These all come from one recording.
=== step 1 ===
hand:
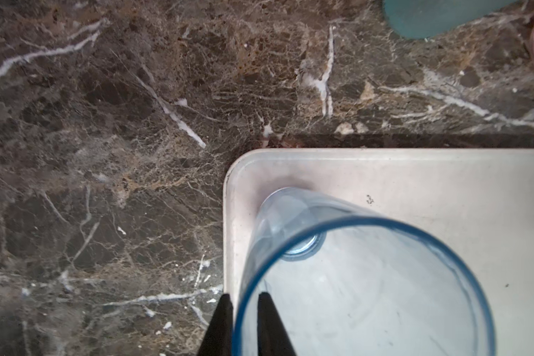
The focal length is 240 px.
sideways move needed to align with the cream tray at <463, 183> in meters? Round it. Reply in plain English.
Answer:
My estimate is 0.19 m to the right.
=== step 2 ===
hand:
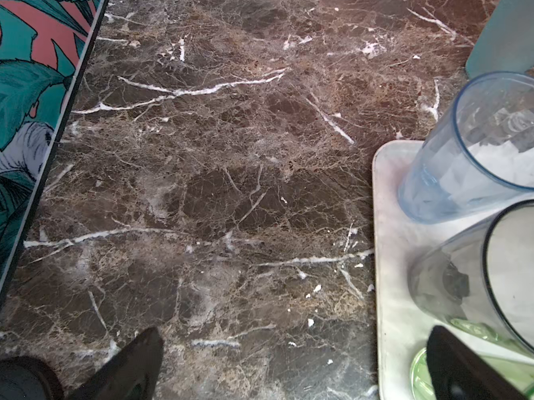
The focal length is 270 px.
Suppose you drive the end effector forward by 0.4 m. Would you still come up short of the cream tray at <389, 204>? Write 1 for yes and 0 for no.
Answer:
0
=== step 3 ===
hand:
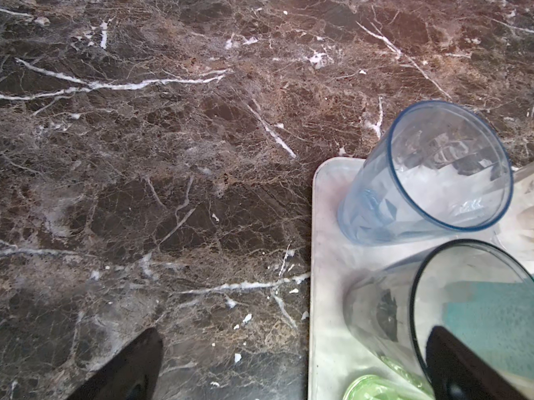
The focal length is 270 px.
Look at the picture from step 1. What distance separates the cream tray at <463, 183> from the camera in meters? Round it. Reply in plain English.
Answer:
Depth: 0.21 m.
